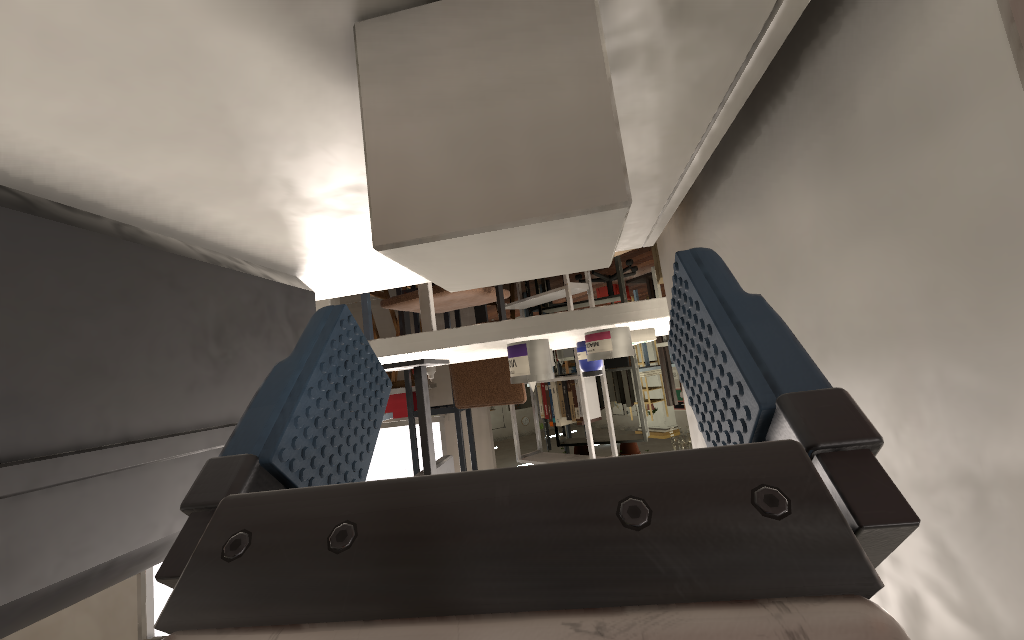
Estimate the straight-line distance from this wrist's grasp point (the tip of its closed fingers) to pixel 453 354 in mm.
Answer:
846

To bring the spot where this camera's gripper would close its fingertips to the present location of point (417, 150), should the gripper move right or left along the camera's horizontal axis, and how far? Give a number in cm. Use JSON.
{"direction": "left", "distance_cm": 3.2}

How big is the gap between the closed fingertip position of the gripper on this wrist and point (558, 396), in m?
2.332

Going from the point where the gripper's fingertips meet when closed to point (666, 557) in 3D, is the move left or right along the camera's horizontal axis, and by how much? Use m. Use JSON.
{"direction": "right", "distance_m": 0.019}

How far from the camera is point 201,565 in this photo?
6.4 centimetres

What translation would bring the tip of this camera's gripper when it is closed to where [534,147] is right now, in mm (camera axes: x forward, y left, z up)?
(1, -6, 56)

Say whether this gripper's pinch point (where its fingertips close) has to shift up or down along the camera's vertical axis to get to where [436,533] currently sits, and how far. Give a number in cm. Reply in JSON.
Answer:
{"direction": "down", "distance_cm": 2.9}

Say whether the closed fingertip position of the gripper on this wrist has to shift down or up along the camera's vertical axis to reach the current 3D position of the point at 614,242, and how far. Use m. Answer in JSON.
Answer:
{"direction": "up", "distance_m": 0.032}

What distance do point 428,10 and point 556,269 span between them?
10.9cm

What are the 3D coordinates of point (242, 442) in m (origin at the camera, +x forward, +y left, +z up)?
(0.090, 0.058, -0.026)

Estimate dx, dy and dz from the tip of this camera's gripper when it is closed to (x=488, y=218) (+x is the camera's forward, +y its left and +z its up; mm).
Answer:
(1, 8, 34)

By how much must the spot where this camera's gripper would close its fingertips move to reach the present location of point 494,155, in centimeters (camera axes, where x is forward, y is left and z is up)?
(0.2, 0.6, 5.4)

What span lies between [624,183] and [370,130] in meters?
0.086

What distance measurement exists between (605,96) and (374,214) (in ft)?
0.270

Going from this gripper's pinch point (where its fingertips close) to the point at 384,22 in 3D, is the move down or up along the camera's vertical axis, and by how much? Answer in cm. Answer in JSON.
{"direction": "up", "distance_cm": 10.5}

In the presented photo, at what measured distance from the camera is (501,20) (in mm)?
138

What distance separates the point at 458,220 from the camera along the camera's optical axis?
13.3 centimetres

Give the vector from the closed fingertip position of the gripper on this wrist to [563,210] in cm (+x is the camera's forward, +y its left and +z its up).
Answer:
(-0.3, -1.5, 3.5)

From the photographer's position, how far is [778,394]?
0.243 feet

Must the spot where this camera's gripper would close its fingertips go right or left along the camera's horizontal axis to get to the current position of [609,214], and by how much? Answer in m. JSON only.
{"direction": "right", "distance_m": 0.030}
